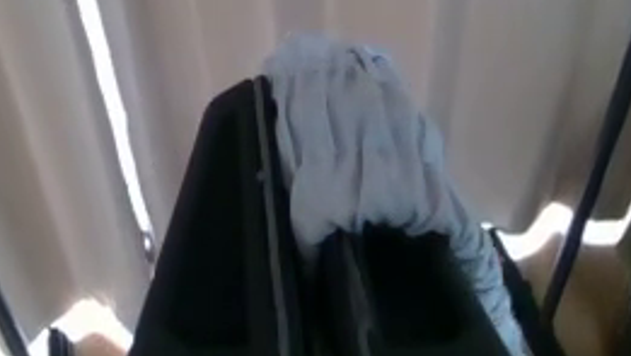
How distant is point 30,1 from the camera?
803mm

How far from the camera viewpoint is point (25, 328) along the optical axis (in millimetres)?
1223

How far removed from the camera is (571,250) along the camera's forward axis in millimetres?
1099

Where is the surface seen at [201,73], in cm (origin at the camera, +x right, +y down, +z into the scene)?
(-14.5, -13.2, 98.0)

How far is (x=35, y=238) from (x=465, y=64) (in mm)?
657

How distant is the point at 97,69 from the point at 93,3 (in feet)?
0.309

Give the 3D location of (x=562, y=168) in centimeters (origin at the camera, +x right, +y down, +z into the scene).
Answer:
(38.7, -1.8, 131.0)

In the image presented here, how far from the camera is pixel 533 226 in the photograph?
139.1 centimetres

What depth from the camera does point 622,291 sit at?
1339mm

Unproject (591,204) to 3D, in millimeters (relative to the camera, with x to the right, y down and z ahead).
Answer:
(337, 31, 1025)

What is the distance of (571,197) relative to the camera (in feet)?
4.525

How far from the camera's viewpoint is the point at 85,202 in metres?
1.060

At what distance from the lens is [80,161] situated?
992mm

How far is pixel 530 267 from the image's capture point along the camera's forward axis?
4.523ft
